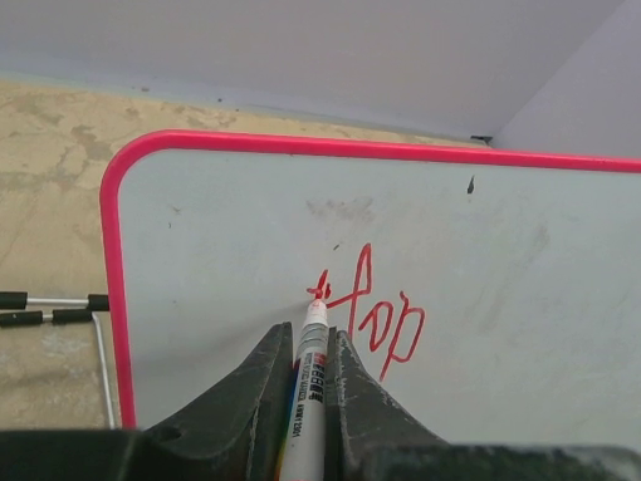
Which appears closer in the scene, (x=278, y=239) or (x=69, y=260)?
(x=278, y=239)

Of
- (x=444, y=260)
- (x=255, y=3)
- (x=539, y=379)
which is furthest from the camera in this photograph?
(x=255, y=3)

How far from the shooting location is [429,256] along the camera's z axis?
21.3cm

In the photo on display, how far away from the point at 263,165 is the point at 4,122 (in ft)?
1.25

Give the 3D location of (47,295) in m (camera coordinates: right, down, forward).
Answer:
(-0.205, 0.042, 0.371)

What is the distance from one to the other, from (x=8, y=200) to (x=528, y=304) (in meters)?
0.40

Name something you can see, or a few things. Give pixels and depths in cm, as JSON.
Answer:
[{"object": "marker", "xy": [308, 392], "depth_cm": 11.3}, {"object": "red lettering", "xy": [387, 317], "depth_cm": 22.2}]

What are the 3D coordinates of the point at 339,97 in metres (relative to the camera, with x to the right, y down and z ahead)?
(0.029, -0.206, 0.714)

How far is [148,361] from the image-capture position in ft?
0.67

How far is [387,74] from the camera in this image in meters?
0.71

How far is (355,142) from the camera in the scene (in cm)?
18.3

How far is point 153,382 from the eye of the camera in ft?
0.68

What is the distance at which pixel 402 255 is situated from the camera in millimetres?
209

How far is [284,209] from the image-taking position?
0.616 ft

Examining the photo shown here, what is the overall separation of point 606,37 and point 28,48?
82.3cm

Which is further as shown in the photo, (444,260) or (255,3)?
(255,3)

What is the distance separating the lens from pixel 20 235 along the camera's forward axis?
389mm

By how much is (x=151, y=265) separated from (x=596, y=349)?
0.787 ft
